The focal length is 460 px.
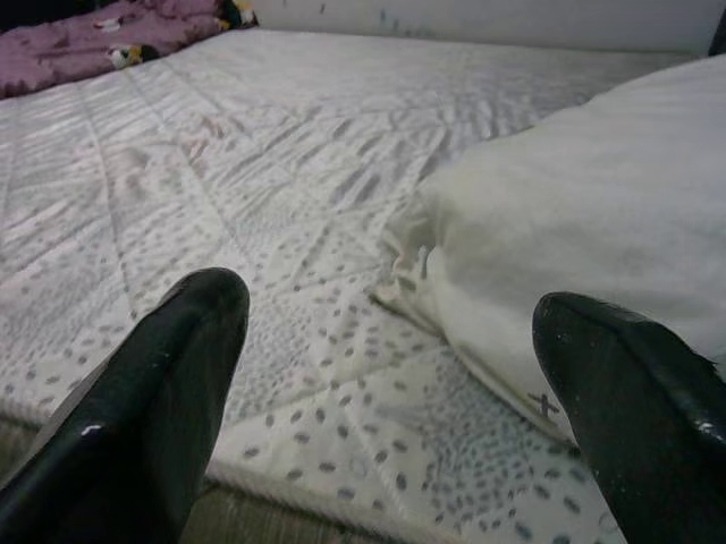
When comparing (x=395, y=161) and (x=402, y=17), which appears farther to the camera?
(x=402, y=17)

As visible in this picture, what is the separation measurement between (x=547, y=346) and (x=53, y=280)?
40.4cm

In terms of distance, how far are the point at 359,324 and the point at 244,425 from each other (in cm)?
10.9

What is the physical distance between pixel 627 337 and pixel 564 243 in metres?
0.181

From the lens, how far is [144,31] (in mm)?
1195

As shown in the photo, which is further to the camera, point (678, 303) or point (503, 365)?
point (503, 365)

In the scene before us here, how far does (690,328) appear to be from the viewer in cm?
19.2

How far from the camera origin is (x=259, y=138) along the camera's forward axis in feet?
2.122

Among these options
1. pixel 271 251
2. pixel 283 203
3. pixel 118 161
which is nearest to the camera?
pixel 271 251

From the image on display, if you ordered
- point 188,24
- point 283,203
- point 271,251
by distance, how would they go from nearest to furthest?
1. point 271,251
2. point 283,203
3. point 188,24

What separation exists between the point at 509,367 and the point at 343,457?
106mm

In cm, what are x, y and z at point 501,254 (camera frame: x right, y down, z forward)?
(7.8, -0.9, 26.5)

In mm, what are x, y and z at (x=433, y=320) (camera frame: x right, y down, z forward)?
(48, 36, 335)

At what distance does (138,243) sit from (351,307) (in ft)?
0.710

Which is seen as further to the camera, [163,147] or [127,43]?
[127,43]

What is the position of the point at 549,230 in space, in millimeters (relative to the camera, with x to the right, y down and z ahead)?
(99, -21, 248)

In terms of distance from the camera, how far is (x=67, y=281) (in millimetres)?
374

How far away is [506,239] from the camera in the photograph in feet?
0.869

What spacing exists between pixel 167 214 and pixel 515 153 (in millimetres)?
344

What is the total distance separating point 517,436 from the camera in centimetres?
26.3

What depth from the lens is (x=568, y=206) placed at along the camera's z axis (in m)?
0.246

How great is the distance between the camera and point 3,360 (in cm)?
30.2

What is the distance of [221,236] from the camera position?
432 mm
